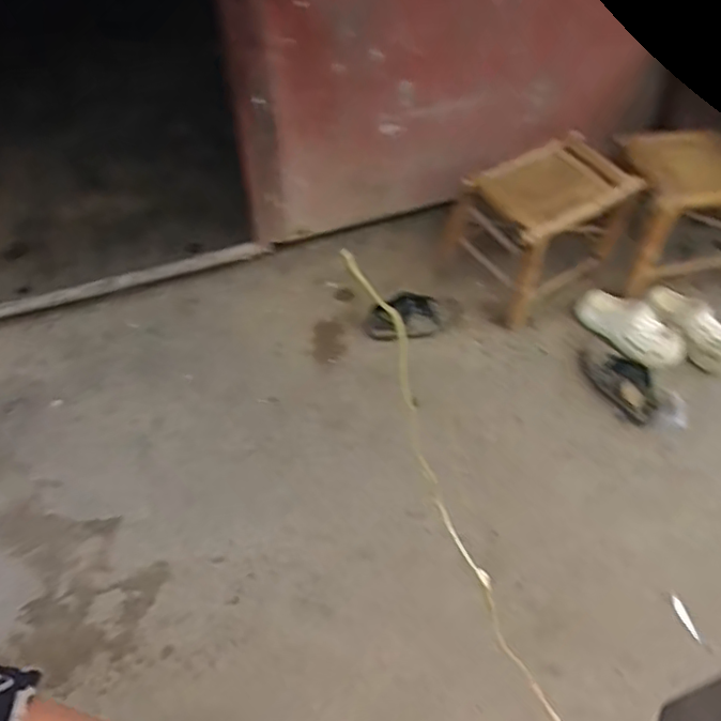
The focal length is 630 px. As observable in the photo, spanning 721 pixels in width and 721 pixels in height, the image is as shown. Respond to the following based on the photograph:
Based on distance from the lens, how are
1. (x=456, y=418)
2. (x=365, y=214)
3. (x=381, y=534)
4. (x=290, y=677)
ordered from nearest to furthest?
(x=290, y=677) < (x=381, y=534) < (x=456, y=418) < (x=365, y=214)

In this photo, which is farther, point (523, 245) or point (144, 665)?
point (523, 245)

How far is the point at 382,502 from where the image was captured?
4.413ft

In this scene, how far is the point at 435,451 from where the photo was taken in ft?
4.611

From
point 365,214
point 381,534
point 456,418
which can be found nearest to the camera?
point 381,534

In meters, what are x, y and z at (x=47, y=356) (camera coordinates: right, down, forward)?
(-0.756, -0.009, 1.527)

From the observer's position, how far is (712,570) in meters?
1.203

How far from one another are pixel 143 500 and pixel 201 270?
0.626 meters

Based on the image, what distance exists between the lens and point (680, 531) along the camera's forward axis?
124.7 centimetres

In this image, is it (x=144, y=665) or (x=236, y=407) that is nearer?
(x=144, y=665)

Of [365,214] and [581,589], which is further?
[365,214]

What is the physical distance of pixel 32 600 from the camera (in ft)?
3.972

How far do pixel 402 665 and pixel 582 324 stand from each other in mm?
896

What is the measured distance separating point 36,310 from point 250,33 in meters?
0.819

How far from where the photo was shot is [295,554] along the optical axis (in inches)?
50.27

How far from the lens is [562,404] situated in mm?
1462

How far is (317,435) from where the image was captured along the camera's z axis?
145.1 cm

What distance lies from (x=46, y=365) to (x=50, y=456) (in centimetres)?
25.9

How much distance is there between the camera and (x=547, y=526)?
1301 mm

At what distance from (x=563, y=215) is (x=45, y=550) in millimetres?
1299

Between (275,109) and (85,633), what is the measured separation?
115.5 centimetres

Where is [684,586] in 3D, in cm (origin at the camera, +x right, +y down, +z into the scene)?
(61.3, 42.9, 119.6)

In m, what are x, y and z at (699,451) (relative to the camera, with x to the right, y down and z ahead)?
(0.757, 0.205, 1.412)
